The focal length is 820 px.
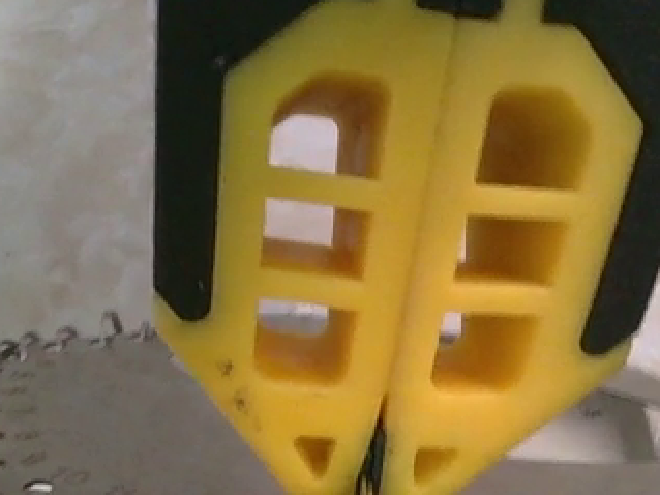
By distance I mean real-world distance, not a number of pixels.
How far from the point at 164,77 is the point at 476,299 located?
3.8 cm

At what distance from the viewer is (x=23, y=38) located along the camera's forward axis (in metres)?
0.308

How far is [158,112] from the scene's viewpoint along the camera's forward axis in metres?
0.074

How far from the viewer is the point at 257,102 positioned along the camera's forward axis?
74 mm

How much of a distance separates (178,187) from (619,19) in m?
0.043

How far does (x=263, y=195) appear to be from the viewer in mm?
78

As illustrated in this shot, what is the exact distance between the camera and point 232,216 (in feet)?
0.257

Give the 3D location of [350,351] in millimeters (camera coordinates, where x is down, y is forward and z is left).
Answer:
(11, 85, -2)

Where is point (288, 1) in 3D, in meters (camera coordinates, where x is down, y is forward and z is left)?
(-0.021, 0.071, 0.004)

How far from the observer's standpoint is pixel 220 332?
3.29 inches

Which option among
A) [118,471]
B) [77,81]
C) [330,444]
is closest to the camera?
[330,444]

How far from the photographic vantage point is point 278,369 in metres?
0.088

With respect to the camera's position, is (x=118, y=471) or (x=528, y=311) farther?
(x=118, y=471)

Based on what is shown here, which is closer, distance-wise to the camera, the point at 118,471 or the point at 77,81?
the point at 118,471

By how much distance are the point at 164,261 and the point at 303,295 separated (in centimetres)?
1.4

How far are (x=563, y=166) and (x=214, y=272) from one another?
36mm

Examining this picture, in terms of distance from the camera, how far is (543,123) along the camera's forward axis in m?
0.080
